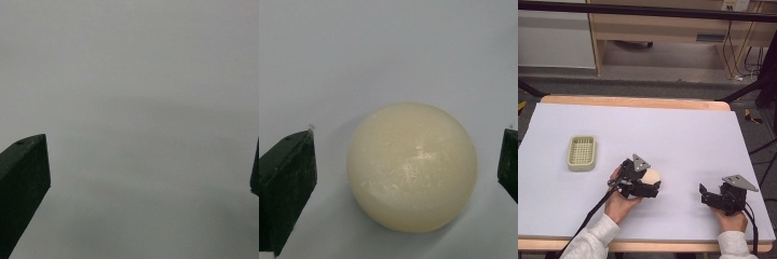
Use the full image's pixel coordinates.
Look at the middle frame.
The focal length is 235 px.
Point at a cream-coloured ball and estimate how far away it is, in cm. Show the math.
Location: (411, 166)
Opposite edges: (347, 167), (477, 167)
Size in pixels = 477 − 347 = 130 px
Physical size ≈ 6.4 cm
Distance = focal length × physical size ÷ size in pixels = 235 × 6.4 ÷ 130 = 11.6 cm
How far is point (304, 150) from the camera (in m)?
0.088
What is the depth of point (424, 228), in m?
0.107
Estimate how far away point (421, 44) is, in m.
0.202
